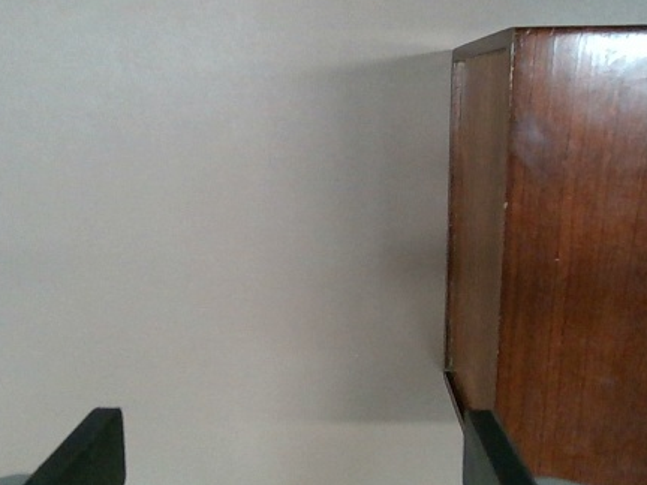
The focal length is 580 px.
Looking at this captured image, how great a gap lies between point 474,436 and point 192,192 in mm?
502

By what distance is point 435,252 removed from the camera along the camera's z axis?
0.608 m

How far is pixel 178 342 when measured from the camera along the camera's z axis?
64.5 centimetres

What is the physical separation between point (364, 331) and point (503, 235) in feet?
0.907

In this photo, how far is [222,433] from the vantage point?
0.671 m

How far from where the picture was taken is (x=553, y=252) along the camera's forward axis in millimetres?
389

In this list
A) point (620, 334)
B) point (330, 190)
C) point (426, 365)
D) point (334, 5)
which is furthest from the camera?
point (426, 365)

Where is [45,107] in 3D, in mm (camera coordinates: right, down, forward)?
(-283, -138, 585)

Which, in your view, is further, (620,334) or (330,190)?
(330,190)

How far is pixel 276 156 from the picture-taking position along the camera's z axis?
59.0cm

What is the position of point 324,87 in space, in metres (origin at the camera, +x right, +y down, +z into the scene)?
(0.001, -0.154, 0.571)

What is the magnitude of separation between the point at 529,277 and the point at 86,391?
1.673ft

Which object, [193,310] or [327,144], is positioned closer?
[327,144]

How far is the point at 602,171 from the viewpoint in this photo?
374 millimetres

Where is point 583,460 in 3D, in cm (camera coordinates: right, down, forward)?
(19.1, 16.0, 42.7)

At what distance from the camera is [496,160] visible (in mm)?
402

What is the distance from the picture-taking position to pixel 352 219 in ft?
1.979

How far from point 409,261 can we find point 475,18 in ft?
0.820

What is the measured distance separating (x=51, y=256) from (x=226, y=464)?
1.008 ft

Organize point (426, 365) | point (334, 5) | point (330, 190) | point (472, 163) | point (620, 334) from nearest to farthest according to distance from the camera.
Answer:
point (620, 334), point (472, 163), point (334, 5), point (330, 190), point (426, 365)

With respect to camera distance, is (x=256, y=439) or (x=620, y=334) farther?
(x=256, y=439)

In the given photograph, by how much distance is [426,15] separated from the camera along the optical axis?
1.806ft

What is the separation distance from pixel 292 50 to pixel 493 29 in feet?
0.643
